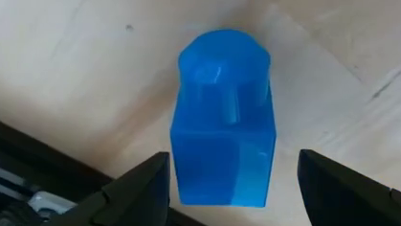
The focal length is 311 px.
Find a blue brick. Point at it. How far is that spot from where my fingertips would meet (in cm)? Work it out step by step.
Where the fingertips would meet: at (231, 160), depth ≈ 11.0 cm
Blue brick: at (223, 138), depth ≈ 9.4 cm
Forward = object depth − fingertip depth = 9.4 − 11.0 = -1.6 cm
Right of the fingertips ≈ -0.4 cm
Down from the fingertips ≈ -0.9 cm
Straight-line distance = √(forward² + right² + down²) = √((-1.6)² + (-0.4)² + (-0.9)²) = 1.9 cm
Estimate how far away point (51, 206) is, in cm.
14.5
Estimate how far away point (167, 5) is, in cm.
9.9
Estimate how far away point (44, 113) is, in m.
0.142
